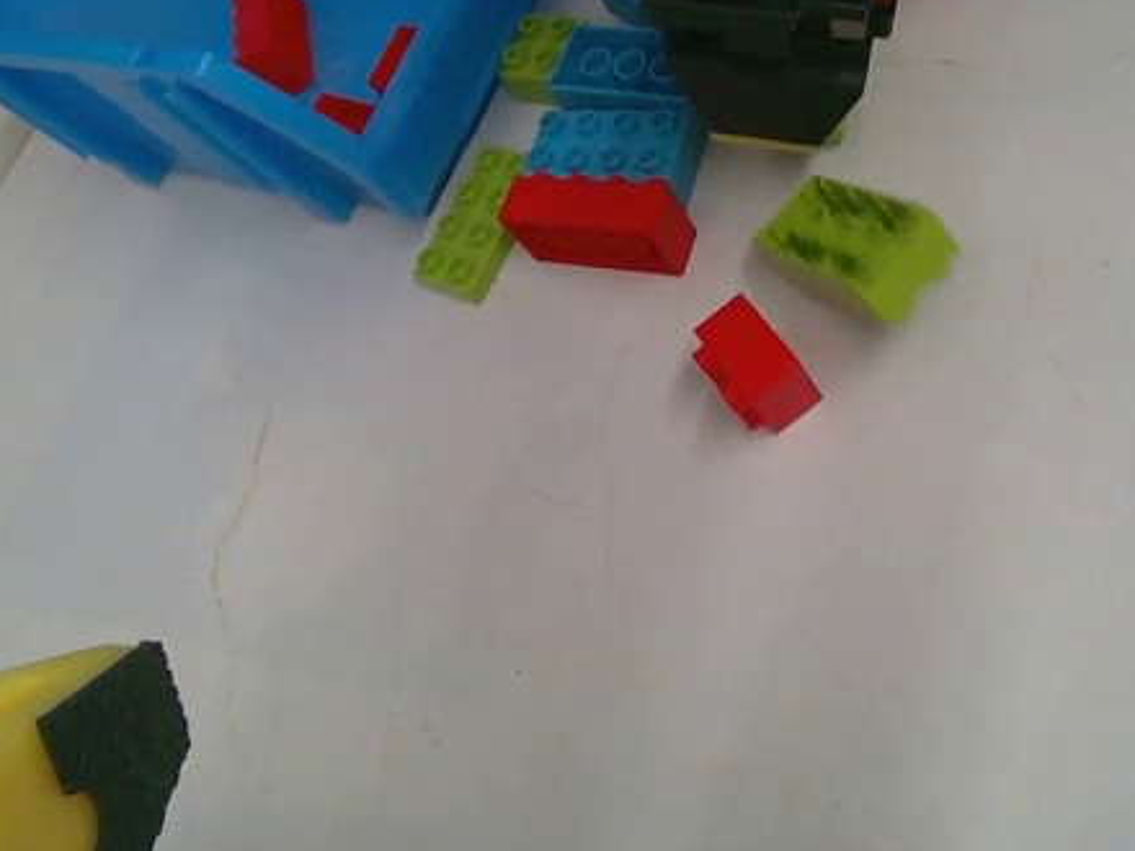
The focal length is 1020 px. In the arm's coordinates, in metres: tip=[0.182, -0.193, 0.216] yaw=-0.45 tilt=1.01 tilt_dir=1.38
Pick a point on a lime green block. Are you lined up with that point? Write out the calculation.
Lime green block: pixel (857, 246)
Where the gripper would land if lowered vertically: (979, 813)
Offset right in the image: about -0.007 m
Offset up in the image: about 0.151 m
Image right, in the arm's axes = (cos(yaw), sin(yaw)) = (cos(-0.45), sin(-0.45)) = (0.900, -0.435)
Image up, in the arm's axes = (-sin(yaw), cos(yaw)) = (0.435, 0.900)
Move = offset right * image right + offset up * image up = -0.007 * (0.900, -0.435) + 0.151 * (0.435, 0.900) = (0.059, 0.139) m
New position = tip + move = (0.182, -0.193) + (0.059, 0.139) = (0.241, -0.054) m
Distance to move = sqrt(0.059^2 + 0.139^2) = 0.151 m
Lined up (within 0.02 m)? 0.151 >= 0.02, so no
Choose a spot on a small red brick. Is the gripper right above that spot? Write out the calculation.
Small red brick: pixel (757, 364)
Where the gripper would land if lowered vertically: (979, 813)
Offset right in the image: about -0.042 m
Offset up in the image: about 0.121 m
Image right, in the arm's axes = (cos(yaw), sin(yaw)) = (cos(-0.45), sin(-0.45)) = (0.900, -0.435)
Image up, in the arm's axes = (-sin(yaw), cos(yaw)) = (0.435, 0.900)
Move = offset right * image right + offset up * image up = -0.042 * (0.900, -0.435) + 0.121 * (0.435, 0.900) = (0.015, 0.127) m
New position = tip + move = (0.182, -0.193) + (0.015, 0.127) = (0.197, -0.066) m
Distance to move = sqrt(0.015^2 + 0.127^2) = 0.128 m
Lined up (within 0.02 m)? 0.128 >= 0.02, so no
